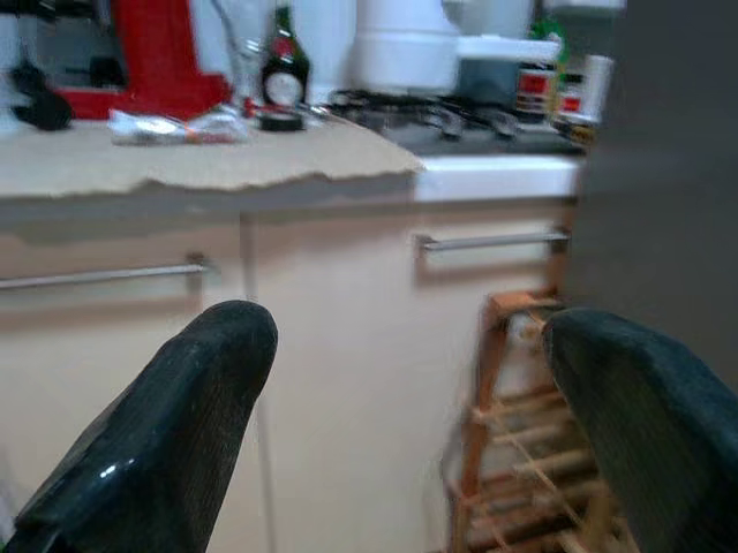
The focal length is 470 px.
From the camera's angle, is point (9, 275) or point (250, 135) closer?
point (9, 275)

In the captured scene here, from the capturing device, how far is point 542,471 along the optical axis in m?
0.568

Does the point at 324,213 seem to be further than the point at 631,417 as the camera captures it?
Yes

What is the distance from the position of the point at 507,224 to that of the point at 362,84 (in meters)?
0.408

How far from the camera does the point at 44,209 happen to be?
1.197 feet

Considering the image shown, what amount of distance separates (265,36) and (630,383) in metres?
0.856

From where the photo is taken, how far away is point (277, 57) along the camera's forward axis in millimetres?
779

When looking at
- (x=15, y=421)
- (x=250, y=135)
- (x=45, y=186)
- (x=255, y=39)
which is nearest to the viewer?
(x=45, y=186)

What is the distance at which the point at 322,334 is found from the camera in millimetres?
544

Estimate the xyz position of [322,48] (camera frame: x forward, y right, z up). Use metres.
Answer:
(0.877, -0.092, 0.438)

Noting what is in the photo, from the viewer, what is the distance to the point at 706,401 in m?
0.063

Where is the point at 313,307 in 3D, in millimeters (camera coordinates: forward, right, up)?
(525, -65, -32)

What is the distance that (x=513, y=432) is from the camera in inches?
26.33

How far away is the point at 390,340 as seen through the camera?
57.6 cm

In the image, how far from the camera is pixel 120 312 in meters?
0.460

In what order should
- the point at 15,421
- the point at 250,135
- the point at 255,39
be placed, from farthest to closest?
the point at 255,39, the point at 250,135, the point at 15,421

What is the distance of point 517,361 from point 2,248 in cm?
58.5

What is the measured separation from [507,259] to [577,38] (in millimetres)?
532

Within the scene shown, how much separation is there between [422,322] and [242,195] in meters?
0.273

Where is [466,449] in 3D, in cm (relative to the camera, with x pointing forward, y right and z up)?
(70.0, 14.5, -25.8)

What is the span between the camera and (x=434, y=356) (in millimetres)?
609

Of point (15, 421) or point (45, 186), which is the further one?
point (15, 421)

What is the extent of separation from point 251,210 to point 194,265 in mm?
78
